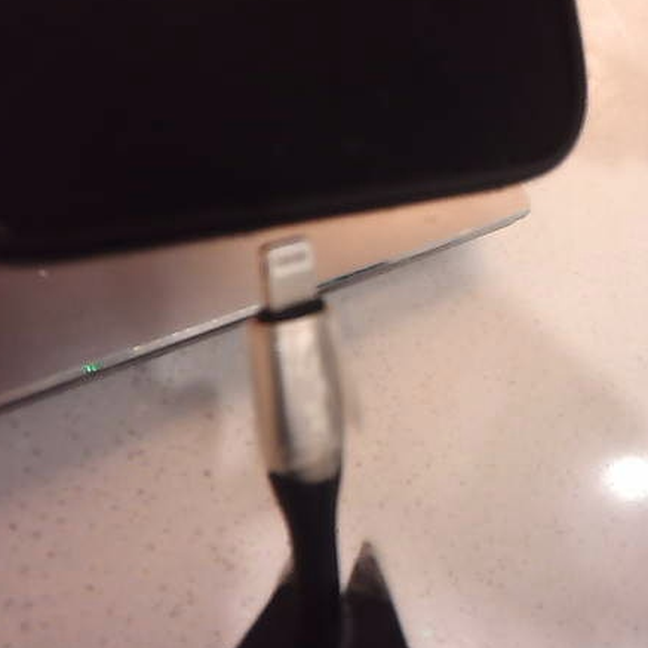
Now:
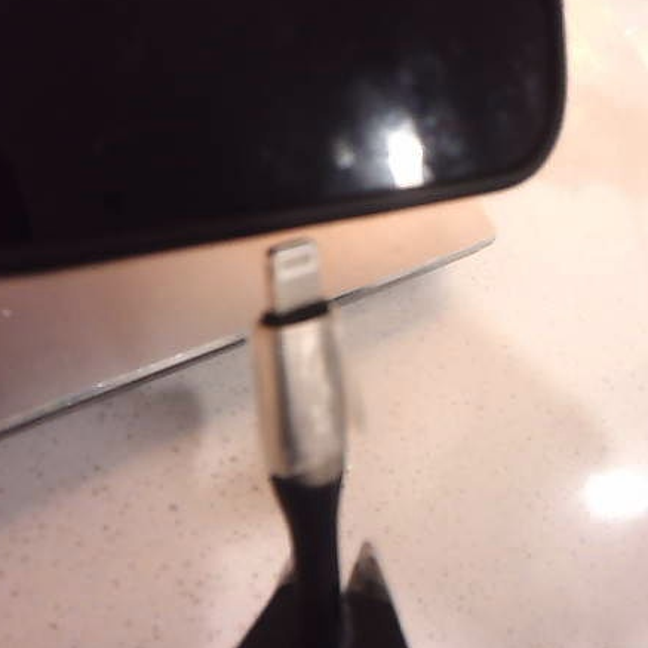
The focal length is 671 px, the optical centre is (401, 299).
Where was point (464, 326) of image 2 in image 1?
[496, 301]
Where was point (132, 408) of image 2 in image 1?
[166, 373]
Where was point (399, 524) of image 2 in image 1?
[430, 496]
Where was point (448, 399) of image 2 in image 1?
[480, 373]
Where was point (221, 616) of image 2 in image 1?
[254, 582]
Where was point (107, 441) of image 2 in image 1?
[142, 405]
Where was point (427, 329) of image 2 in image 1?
[459, 303]
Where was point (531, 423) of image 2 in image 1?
[563, 399]
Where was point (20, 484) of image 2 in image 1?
[56, 446]
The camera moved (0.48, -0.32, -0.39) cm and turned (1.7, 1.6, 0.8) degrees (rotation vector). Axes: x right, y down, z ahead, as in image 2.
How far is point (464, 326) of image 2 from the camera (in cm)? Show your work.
Match in image 1: (496, 301)
Lens distortion: small
Corrected for the turn = (496, 301) rotated by (-1.7, -1.6, -0.8) degrees = (477, 320)
Disparity in x = 477 - 464 = 13 px
Pixels from centre = 477 - 401 = 76 px
Depth = (focal length * move right - pixels from centre * move ahead) / disparity = (671 * 0.48 - 76 * (-0.39)) / 13 = (322.08 - (-29.64)) / 13 = 351.72 / 13 = 27.1 cm
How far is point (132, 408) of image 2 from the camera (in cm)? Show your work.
Match in image 1: (166, 373)
Lens distortion: small
Corrected for the turn = (166, 373) rotated by (-1.7, -1.6, -0.8) degrees = (145, 398)
Disparity in x = 145 - 132 = 13 px
Pixels from centre = 145 - 401 = -256 px
Depth = (focal length * move right - pixels from centre * move ahead) / disparity = (671 * 0.48 - (-256) * (-0.39)) / 13 = (322.08 - 99.84) / 13 = 222.24 / 13 = 17.1 cm
